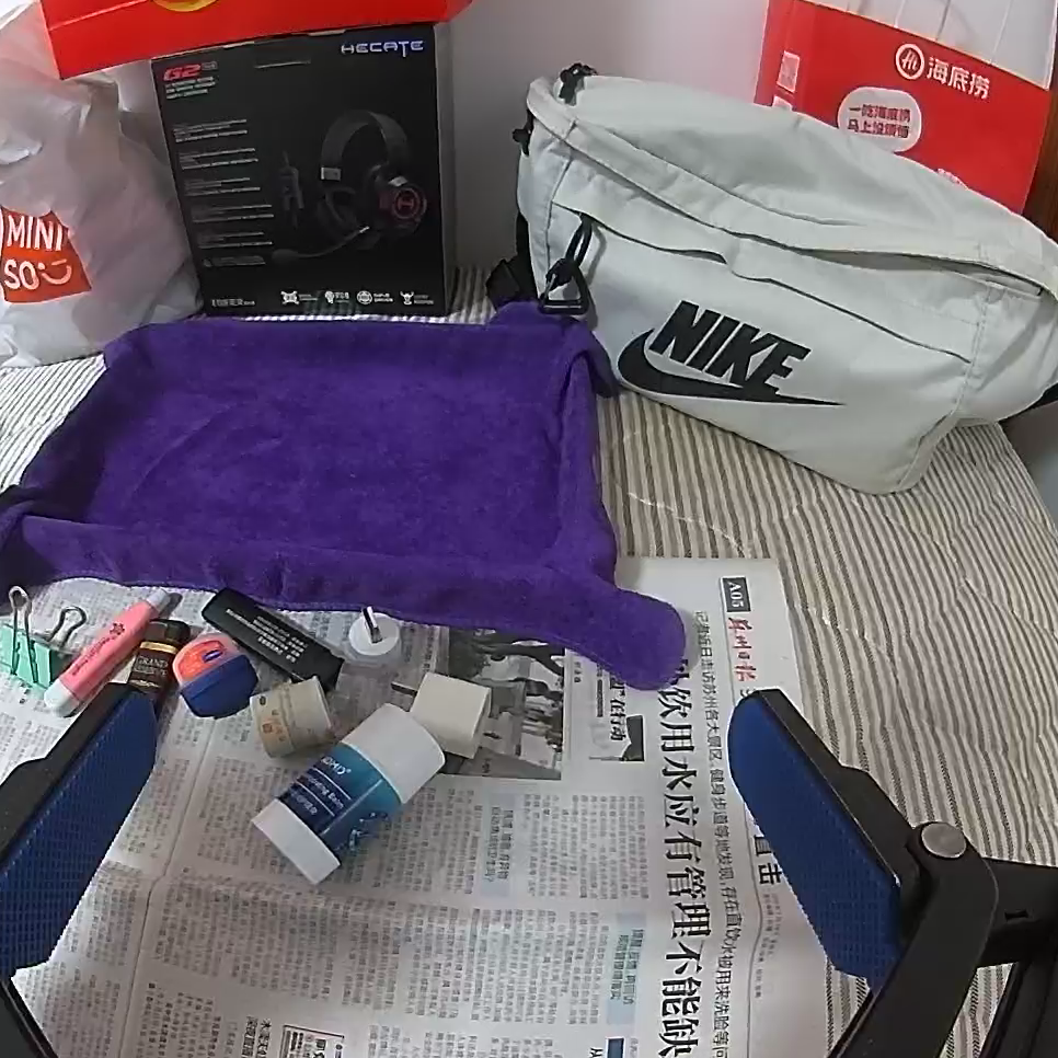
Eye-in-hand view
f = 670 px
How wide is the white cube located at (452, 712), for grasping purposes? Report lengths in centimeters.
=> 3.0 cm
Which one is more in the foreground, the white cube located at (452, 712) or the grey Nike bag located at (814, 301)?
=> the white cube
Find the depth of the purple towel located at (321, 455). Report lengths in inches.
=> 16.0 in
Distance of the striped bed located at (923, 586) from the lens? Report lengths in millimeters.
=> 317 mm
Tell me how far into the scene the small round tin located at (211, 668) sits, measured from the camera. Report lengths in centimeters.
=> 28.4 cm
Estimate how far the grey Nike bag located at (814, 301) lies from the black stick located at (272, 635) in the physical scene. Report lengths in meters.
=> 0.340 m
